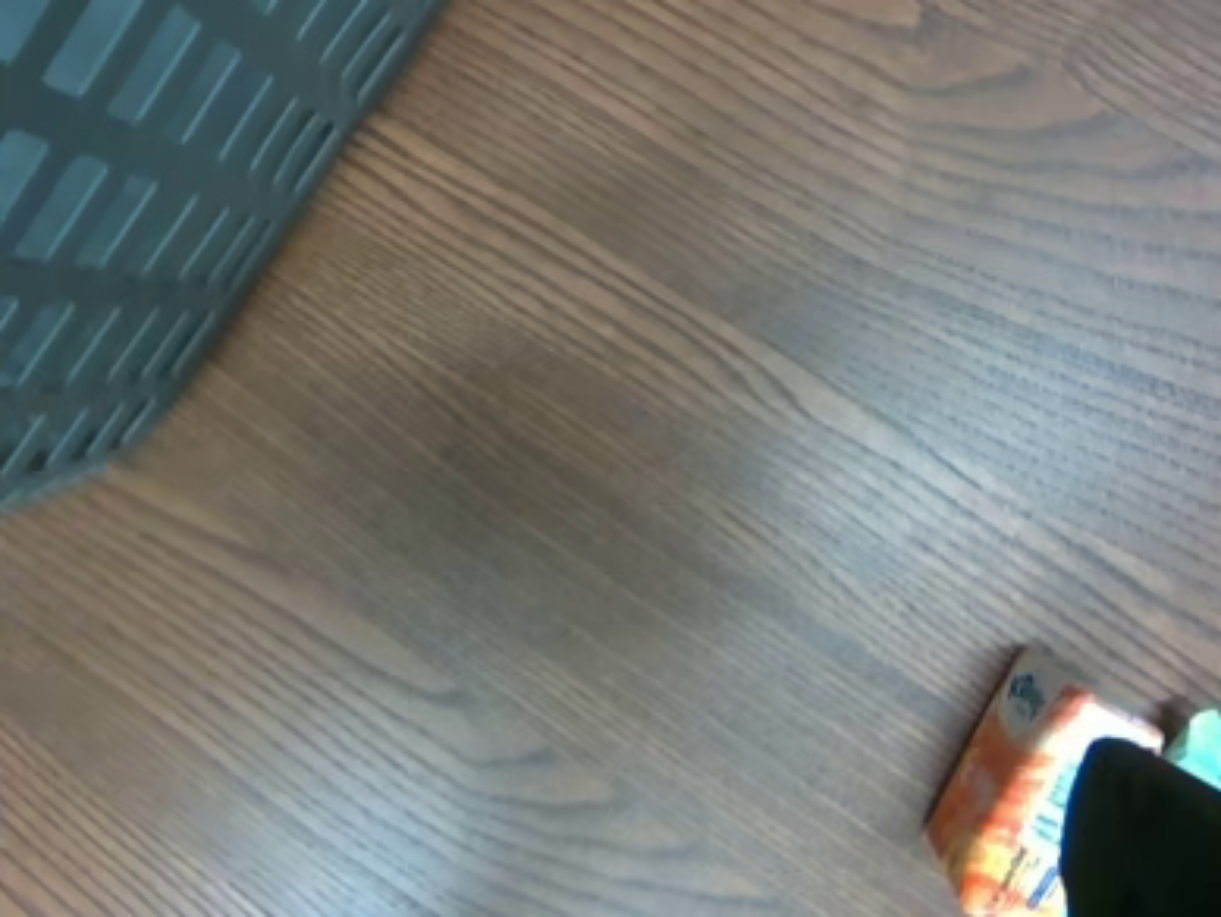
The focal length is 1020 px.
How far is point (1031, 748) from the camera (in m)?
0.297
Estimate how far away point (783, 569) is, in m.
0.353
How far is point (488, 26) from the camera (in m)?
0.363
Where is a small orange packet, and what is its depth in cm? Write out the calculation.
Pixel: (999, 811)
Endpoints: (966, 912), (1092, 695)
Apparent span = √((1092 − 966)² + (912 − 695)²) = 251 px
Real span ≈ 7.4 cm
Distance = focal length × real span ÷ apparent span = 1020 × 7.4 ÷ 251 = 30.1 cm
